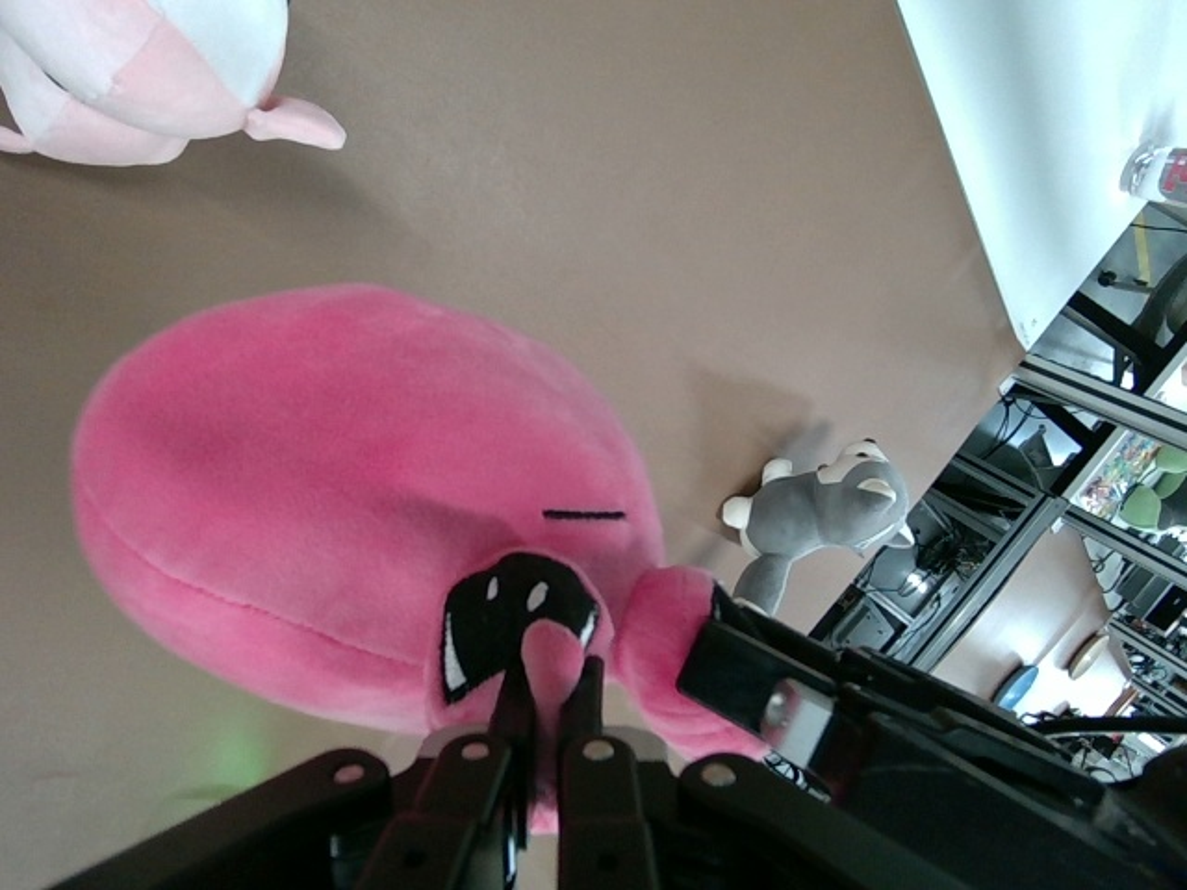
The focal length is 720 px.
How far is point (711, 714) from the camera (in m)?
0.20
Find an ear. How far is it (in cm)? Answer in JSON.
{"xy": [286, 119], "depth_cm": 31.3}
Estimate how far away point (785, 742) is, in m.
0.20
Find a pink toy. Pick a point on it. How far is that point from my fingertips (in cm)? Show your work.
Where the fingertips would meet: at (554, 724), depth ≈ 16.4 cm
Pink toy: at (353, 492), depth ≈ 19.2 cm
Forward = object depth − fingertip depth = 19.2 − 16.4 = 2.8 cm
Right of the fingertips ≈ -5.5 cm
Down from the fingertips ≈ -5.2 cm
Distance = √(forward² + right² + down²) = √(2.8² + (-5.5)² + (-5.2)²) = 8.1 cm
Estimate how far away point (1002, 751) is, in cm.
19.4
